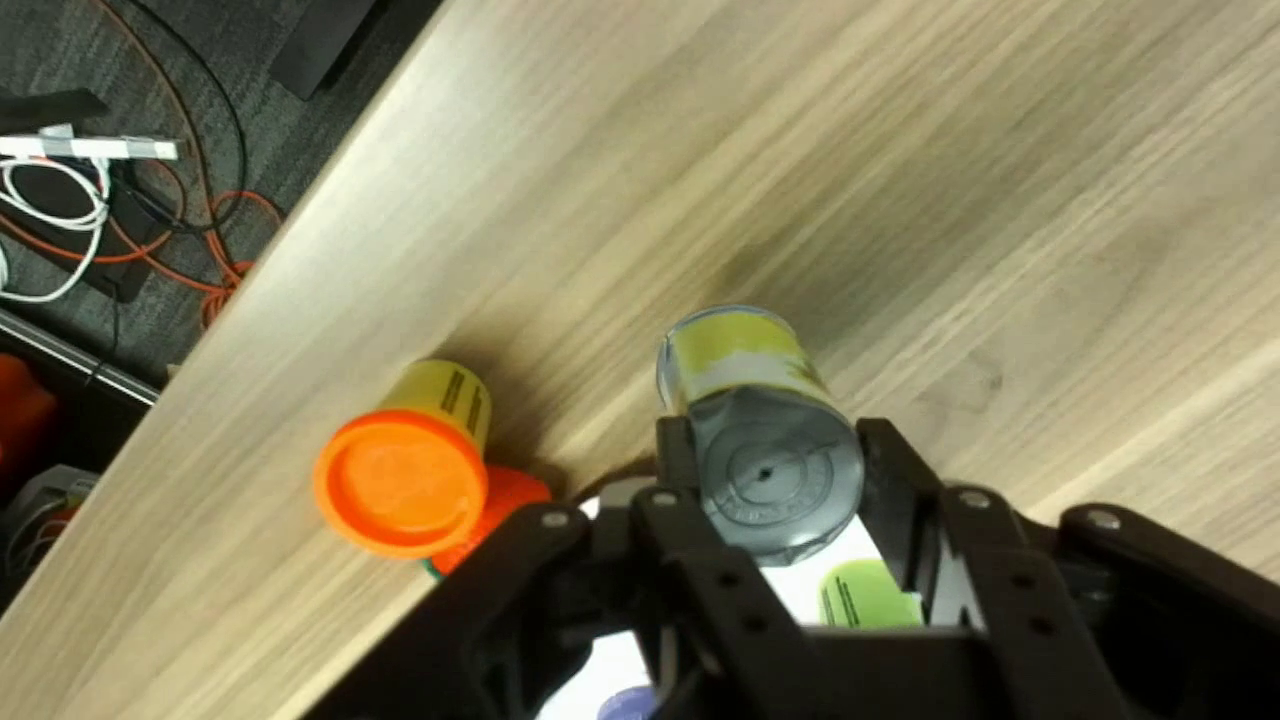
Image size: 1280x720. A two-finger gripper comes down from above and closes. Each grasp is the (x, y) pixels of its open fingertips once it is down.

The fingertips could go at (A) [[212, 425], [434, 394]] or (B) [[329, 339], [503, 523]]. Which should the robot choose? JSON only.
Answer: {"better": "B", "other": "finger_hits_object"}

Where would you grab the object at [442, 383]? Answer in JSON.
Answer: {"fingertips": [[318, 395], [522, 477]]}

